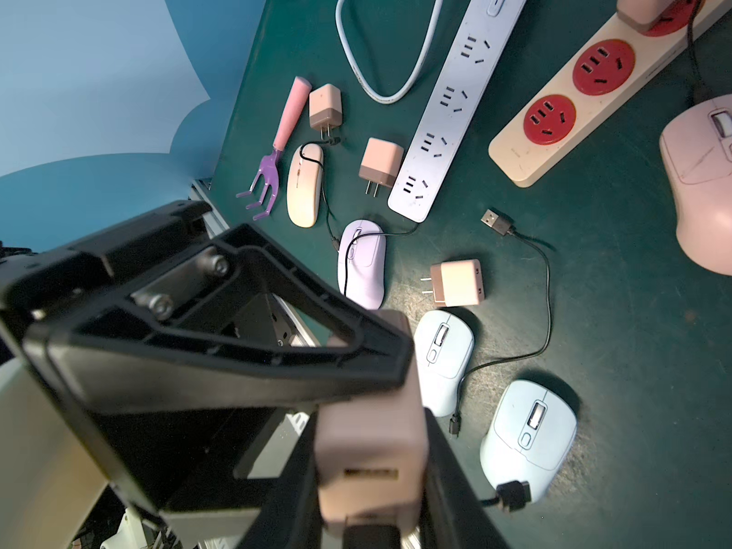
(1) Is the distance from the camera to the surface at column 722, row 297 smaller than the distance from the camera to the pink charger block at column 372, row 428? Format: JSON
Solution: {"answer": false}
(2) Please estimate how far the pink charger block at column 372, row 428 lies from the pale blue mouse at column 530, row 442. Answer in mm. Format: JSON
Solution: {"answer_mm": 253}
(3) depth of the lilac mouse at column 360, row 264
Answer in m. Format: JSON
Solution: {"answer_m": 0.359}
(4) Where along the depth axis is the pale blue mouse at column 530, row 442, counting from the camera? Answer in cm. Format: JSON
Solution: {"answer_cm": 26.3}
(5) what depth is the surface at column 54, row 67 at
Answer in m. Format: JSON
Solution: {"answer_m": 0.437}
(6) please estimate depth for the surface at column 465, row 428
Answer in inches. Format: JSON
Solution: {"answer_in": 13.0}
